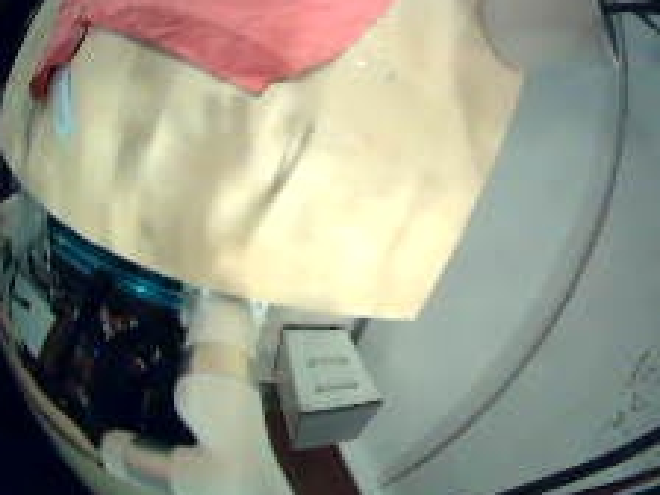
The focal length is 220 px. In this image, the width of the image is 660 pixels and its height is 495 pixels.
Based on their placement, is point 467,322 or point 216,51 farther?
point 467,322

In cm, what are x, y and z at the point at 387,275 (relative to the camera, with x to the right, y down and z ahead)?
(9.3, 4.8, 36.0)

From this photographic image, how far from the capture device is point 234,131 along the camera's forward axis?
21.9cm

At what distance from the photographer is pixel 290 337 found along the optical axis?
3.998ft

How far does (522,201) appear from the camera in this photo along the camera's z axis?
57.4cm

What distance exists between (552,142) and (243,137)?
92.2 centimetres

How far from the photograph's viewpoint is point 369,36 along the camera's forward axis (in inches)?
7.59

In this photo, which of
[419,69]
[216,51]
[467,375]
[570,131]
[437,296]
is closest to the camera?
[216,51]

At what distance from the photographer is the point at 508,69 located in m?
0.236

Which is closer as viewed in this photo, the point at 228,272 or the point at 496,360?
the point at 228,272

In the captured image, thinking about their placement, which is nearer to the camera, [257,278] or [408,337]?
[257,278]

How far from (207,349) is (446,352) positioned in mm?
880

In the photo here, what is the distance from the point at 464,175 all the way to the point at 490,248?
53.7cm

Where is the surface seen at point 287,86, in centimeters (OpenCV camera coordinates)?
(-5.6, -17.4, 20.8)

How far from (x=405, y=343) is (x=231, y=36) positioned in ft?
3.892

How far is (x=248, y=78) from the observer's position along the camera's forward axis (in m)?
0.190

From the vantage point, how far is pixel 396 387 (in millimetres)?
1008

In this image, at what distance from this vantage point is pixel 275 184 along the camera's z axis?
25.6 cm

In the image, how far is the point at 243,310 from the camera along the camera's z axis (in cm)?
31.0

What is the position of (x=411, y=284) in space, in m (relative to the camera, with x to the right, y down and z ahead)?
(0.144, 0.071, 0.385)

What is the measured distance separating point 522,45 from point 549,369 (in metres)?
0.839

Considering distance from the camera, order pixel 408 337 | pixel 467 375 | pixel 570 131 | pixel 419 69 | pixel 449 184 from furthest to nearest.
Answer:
1. pixel 408 337
2. pixel 467 375
3. pixel 570 131
4. pixel 449 184
5. pixel 419 69

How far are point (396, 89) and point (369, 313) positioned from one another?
1.183 feet
